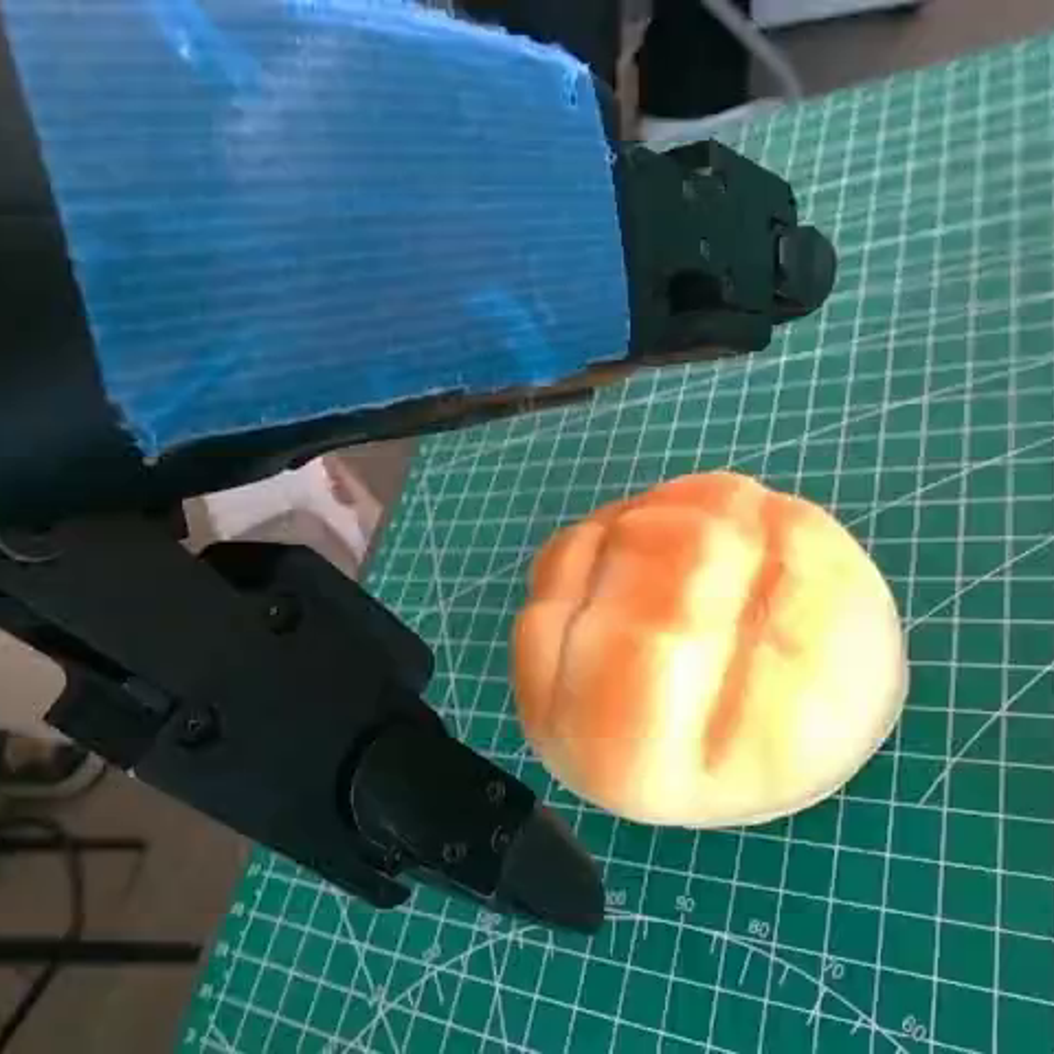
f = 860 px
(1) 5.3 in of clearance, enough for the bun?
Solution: yes
